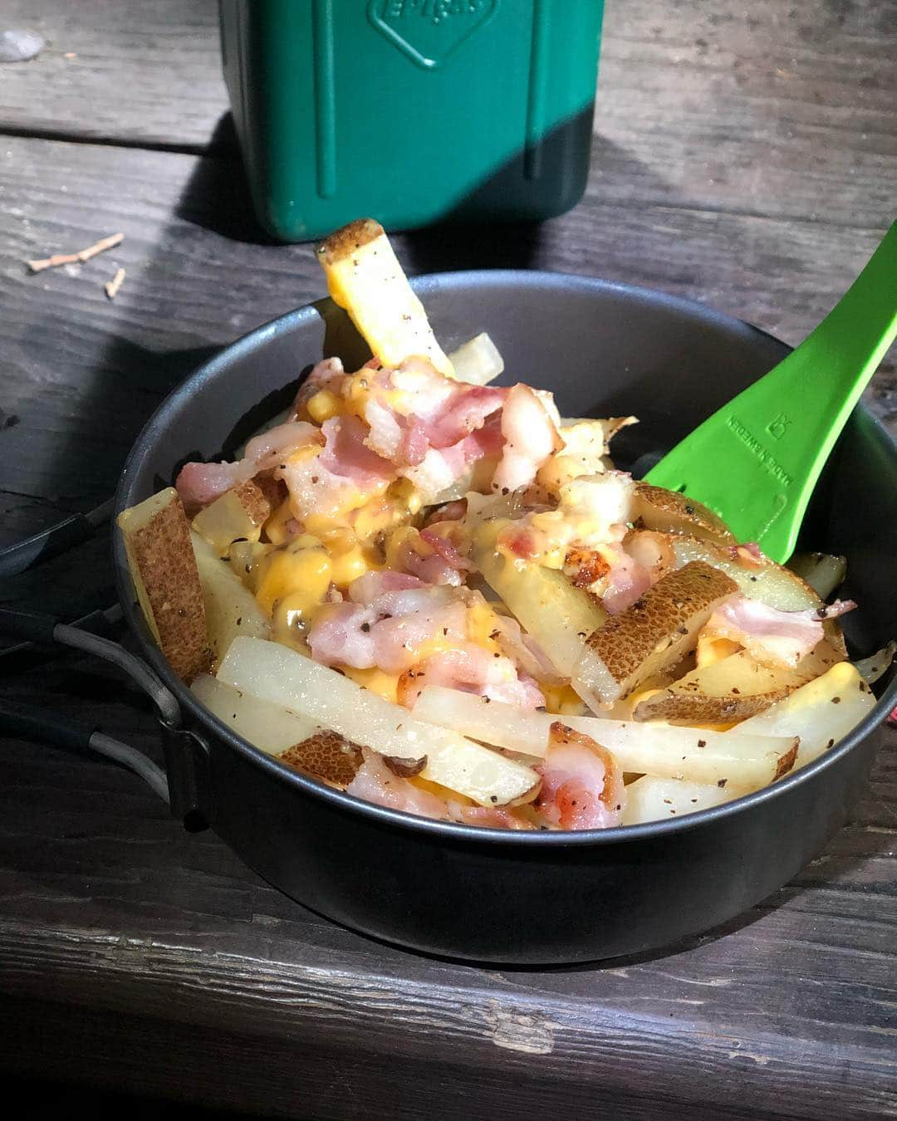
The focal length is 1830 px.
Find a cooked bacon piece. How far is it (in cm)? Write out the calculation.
Location: (772, 628)
Opposite edges: (703, 628), (851, 610)
Apparent size = sqrt((851 - 703)^2 + (628 - 610)^2) = 149 px
Actual size ≈ 3.7 cm
Distance = focal length * actual size / apparent size = 1830 * 3.7 / 149 = 45.4 cm
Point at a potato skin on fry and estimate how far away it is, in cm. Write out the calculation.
Location: (167, 582)
Opposite edges: (149, 501), (192, 678)
Apparent size = sqrt((192 - 149)^2 + (678 - 501)^2) = 182 px
Actual size ≈ 4.1 cm
Distance = focal length * actual size / apparent size = 1830 * 4.1 / 182 = 41.2 cm
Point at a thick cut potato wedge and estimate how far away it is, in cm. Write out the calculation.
Location: (619, 739)
Opposite edges: (414, 708), (791, 766)
Apparent size = sqrt((791 - 414)^2 + (766 - 708)^2) = 381 px
Actual size ≈ 8.6 cm
Distance = focal length * actual size / apparent size = 1830 * 8.6 / 381 = 41.3 cm
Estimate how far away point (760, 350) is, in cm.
51.6
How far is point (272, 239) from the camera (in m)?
0.67
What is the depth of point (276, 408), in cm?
52.4
